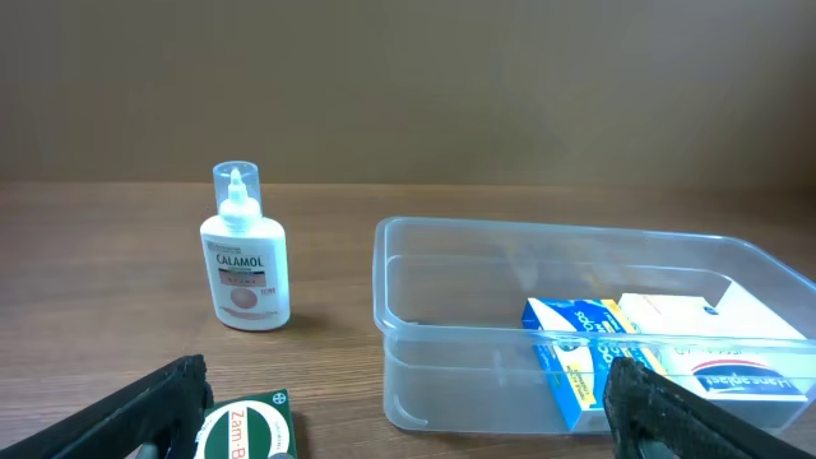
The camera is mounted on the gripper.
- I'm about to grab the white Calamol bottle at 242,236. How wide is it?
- about 6.1 centimetres
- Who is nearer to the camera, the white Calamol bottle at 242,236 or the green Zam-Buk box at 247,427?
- the green Zam-Buk box
